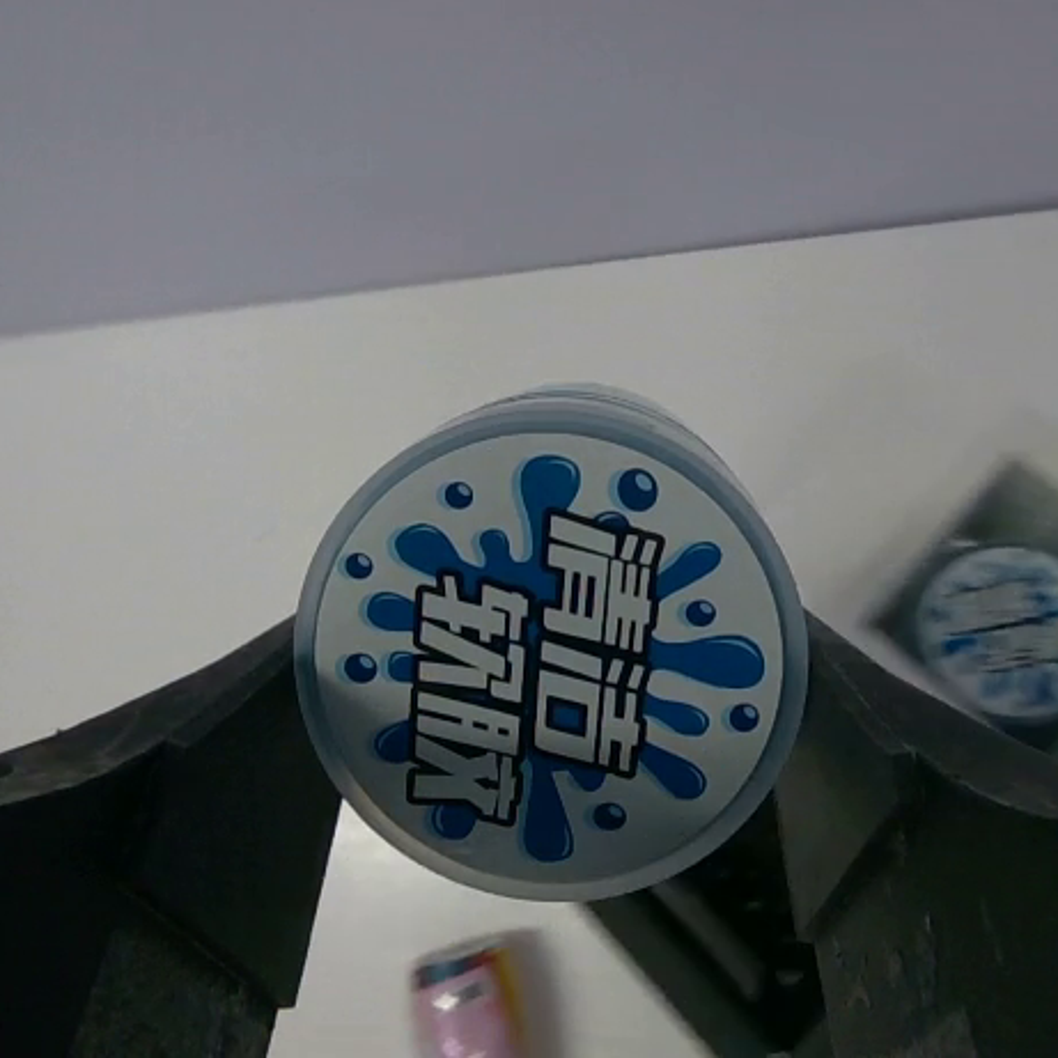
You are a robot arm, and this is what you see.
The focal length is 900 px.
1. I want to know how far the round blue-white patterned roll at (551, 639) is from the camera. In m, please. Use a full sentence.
The round blue-white patterned roll at (551, 639) appears at a camera distance of 0.105 metres.
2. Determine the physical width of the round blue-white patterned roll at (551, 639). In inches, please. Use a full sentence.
A gripper closing on the round blue-white patterned roll at (551, 639) needs an opening of about 2.4 inches.
